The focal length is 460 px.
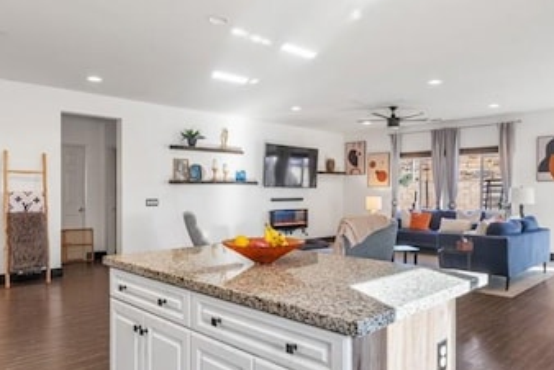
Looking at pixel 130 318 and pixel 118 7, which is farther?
pixel 118 7

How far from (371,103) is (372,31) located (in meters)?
3.55

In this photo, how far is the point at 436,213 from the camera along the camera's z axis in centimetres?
884

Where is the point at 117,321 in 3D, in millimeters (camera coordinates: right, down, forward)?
(-797, 698, 2378)

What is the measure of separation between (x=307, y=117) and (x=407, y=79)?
341 centimetres

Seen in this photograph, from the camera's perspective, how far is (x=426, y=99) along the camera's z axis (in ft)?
23.6

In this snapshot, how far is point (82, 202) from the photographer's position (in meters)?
8.66

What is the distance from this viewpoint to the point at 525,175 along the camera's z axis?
27.2 feet

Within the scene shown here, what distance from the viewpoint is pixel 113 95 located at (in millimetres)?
7500

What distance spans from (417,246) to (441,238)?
5.53 ft

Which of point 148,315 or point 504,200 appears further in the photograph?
point 504,200

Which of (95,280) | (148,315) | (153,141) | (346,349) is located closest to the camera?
(346,349)

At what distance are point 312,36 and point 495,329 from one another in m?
3.19

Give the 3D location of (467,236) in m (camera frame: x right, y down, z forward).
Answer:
(2.64, 0.72, 6.16)

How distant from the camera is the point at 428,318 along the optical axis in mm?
1540

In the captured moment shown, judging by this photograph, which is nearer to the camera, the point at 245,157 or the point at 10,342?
the point at 10,342

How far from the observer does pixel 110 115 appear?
7613mm

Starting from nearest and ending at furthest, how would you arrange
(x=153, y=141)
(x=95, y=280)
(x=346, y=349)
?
(x=346, y=349) → (x=95, y=280) → (x=153, y=141)

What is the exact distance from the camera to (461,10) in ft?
12.1

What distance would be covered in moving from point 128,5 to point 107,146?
5400 mm

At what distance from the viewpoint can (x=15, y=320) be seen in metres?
4.66

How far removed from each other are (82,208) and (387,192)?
6.35 metres

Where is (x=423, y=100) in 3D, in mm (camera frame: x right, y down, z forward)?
(2349, -1323, 7314)
